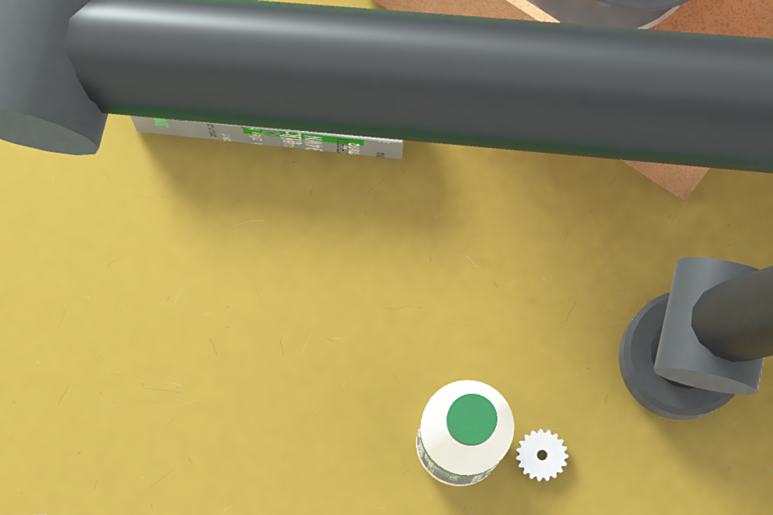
(1) Which one is closer to the lens, the gear at 545,446 or the spot at pixel 742,281, in this image?
Solution: spot at pixel 742,281
(2) How far is it from the spot at pixel 742,281 over to the bottle at 465,433? In feet, please. Leave out the unit.
Solution: 0.6
(3) From this vantage point, how far off is the bottle at 465,433? In feet, please. Leave out the unit.
Solution: 4.1
(4) In this picture, how far from the camera is the spot at pixel 701,407? In feet, please. Leave out the unit.
Solution: 4.5
(5) how far apart the gear at 545,446 and the spot at pixel 701,407
In feet, please. Leave out the unit.
Solution: 0.3
